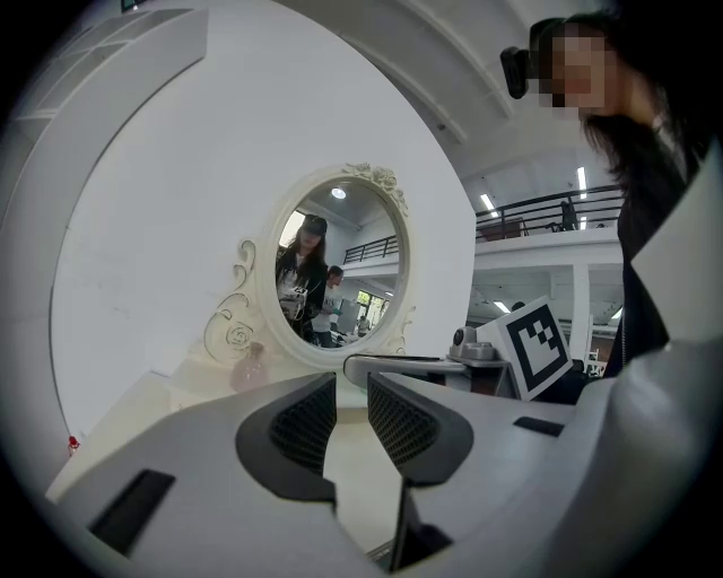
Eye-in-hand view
Prompt: Give me the depth of the pink bottle. In centimeters, please. A rough figure will do. Reply in plain English. (Use absent if it's out of view.)
Response: I'd estimate 35 centimetres.

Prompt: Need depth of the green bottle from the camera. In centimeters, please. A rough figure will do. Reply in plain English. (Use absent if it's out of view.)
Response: absent

